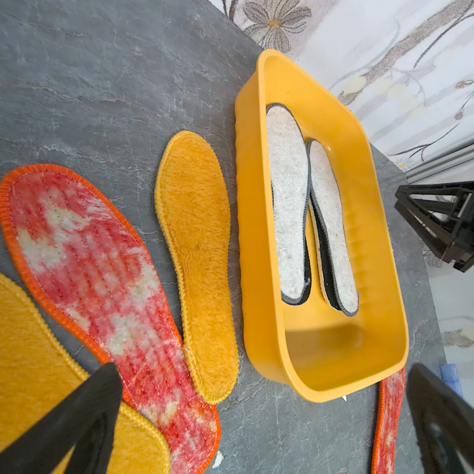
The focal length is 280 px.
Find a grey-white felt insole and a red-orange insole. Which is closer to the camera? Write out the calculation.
Grey-white felt insole: at (286, 140), depth ≈ 37.4 cm
Red-orange insole: at (78, 250), depth ≈ 19.2 cm
Compare the depths: 19.2 < 37.4
Closer to the camera: red-orange insole
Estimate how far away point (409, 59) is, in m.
0.525
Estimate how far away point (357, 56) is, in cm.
50.9
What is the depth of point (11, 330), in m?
0.158
